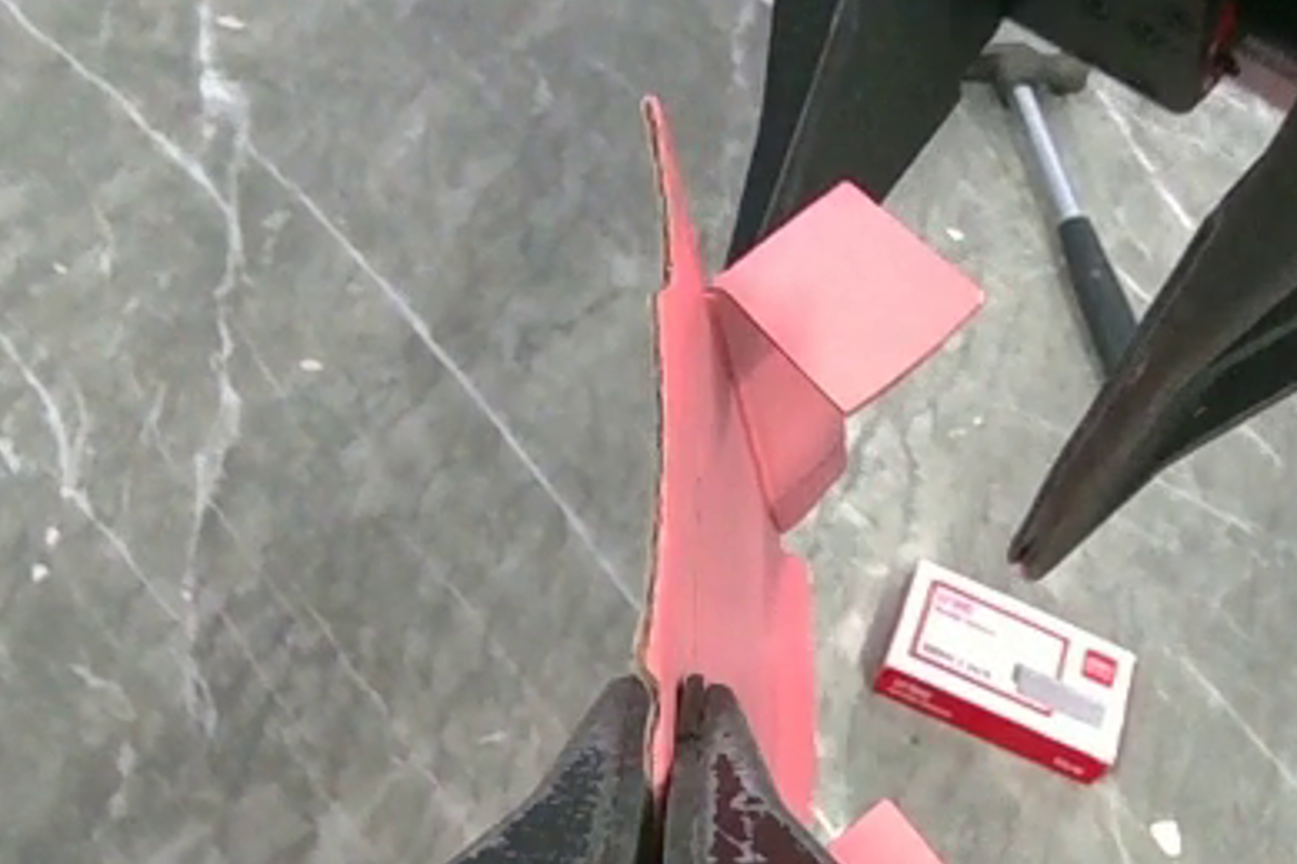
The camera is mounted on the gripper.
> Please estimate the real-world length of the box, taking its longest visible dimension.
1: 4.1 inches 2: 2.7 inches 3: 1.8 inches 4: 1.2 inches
2
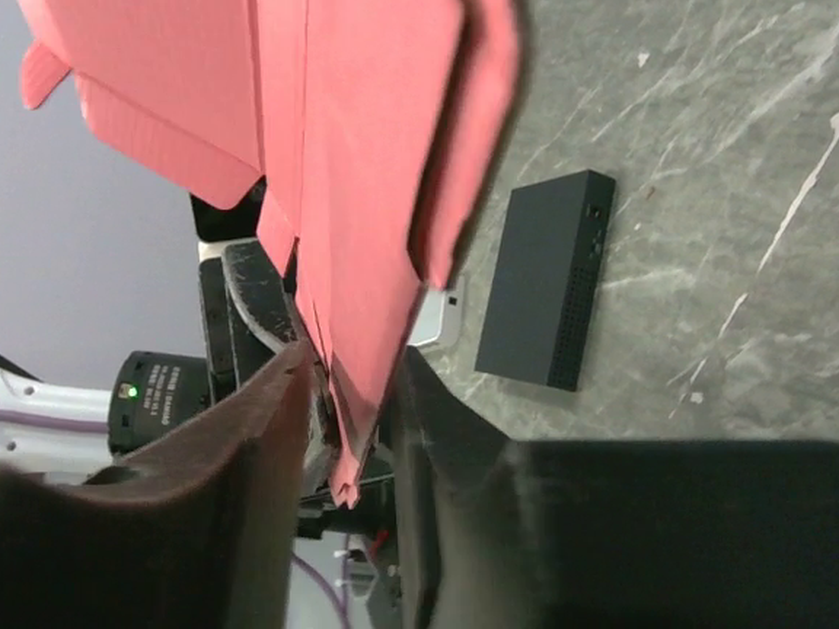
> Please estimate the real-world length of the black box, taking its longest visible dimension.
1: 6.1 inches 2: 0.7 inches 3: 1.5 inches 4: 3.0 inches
1
